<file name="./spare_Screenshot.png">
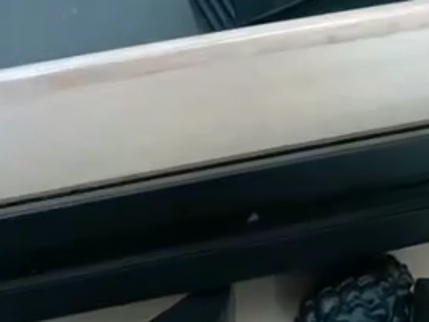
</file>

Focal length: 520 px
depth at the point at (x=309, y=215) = 10 centimetres
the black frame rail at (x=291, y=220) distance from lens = 10 centimetres
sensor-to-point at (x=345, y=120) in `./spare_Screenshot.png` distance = 11 centimetres
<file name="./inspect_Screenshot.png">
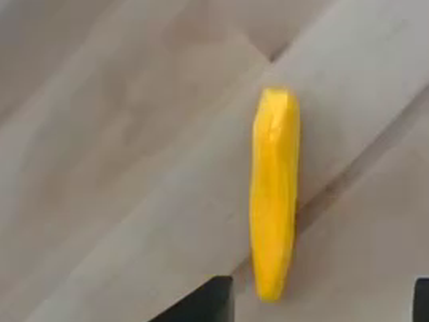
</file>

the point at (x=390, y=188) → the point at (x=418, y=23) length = 5 centimetres
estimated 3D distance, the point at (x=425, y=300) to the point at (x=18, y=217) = 13 centimetres
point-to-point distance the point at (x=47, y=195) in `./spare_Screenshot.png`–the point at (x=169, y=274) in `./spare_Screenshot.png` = 3 centimetres
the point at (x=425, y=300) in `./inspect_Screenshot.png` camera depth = 9 centimetres
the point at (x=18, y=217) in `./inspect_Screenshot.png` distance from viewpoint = 17 centimetres
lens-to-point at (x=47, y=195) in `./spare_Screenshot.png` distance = 11 centimetres
